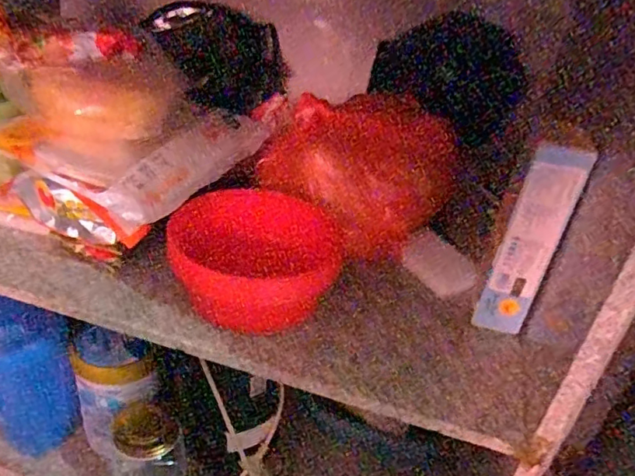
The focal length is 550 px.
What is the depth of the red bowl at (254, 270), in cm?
58.5
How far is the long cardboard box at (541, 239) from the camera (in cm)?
50.6
